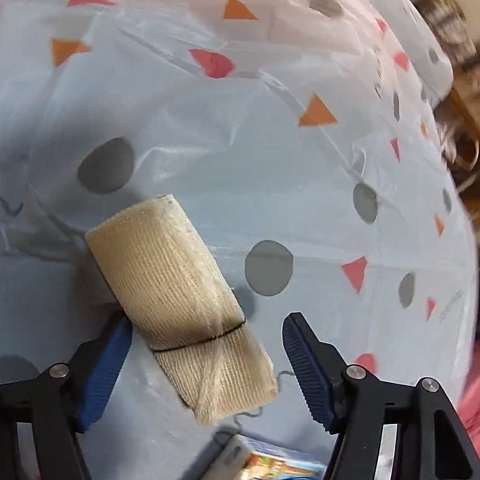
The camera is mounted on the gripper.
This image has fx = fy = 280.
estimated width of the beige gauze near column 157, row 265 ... 41 millimeters.
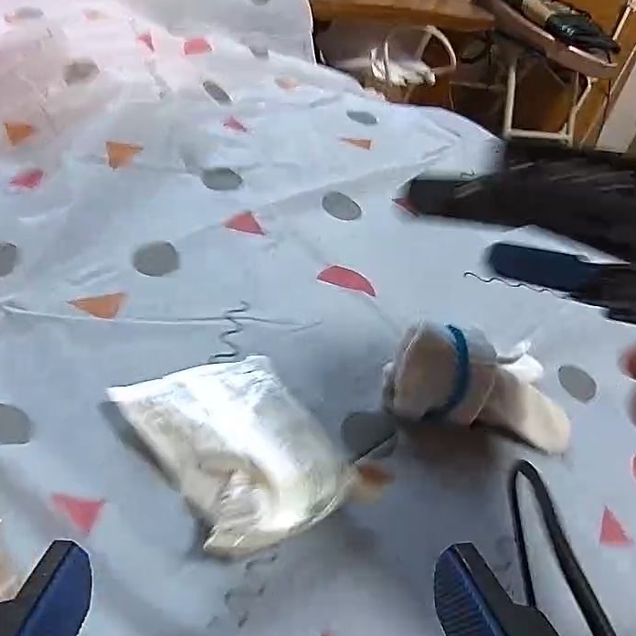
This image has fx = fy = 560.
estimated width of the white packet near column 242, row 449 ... 74 millimeters.
